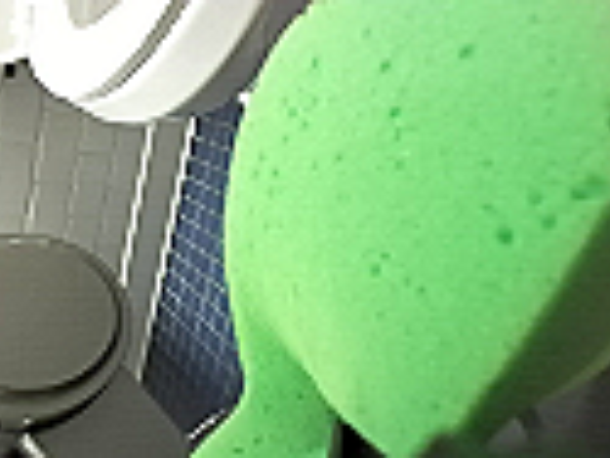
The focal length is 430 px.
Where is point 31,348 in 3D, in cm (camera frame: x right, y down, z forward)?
(-16.4, 7.2, 25.6)

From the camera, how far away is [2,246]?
0.270 metres

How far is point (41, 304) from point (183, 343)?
89.7 cm

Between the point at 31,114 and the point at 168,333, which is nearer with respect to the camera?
the point at 31,114

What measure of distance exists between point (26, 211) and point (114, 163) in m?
0.216

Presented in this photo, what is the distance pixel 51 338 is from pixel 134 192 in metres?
0.887

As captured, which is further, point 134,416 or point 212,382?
point 212,382

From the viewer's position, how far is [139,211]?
3.648 feet

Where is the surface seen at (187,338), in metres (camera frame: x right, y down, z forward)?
(-0.302, 0.284, 1.101)

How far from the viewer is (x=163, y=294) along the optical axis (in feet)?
3.930

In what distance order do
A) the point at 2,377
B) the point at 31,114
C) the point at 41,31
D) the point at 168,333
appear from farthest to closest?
1. the point at 168,333
2. the point at 31,114
3. the point at 41,31
4. the point at 2,377

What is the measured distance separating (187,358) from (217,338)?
14.8 cm

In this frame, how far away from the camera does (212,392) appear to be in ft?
3.343

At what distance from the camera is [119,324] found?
0.974 feet

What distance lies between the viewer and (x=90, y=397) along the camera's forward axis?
27.1cm

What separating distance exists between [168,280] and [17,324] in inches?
37.51

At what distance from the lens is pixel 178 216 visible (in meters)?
1.156

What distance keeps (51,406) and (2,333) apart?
5.2 cm

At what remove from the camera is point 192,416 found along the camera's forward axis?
1073 millimetres

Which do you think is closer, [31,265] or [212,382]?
[31,265]

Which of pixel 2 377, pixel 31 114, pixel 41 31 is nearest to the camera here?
pixel 2 377

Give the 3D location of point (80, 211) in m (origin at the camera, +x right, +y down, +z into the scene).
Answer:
(-0.535, -0.041, 1.021)

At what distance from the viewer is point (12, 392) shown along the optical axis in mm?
246
